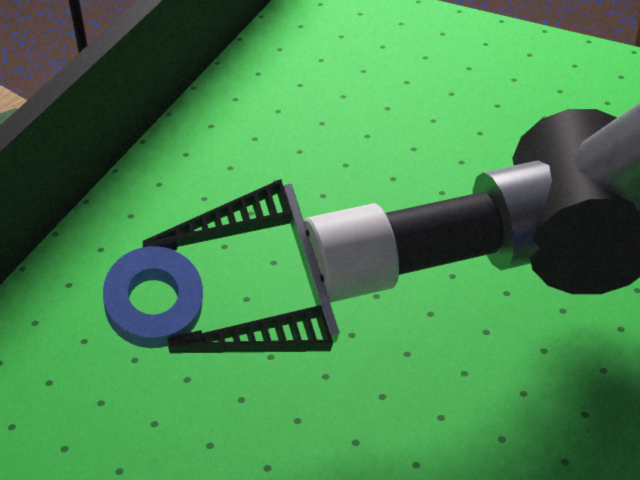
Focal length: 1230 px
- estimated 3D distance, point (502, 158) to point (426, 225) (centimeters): 28.1
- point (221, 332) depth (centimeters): 77.6
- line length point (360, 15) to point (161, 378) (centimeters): 50.5
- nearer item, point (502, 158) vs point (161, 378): point (161, 378)
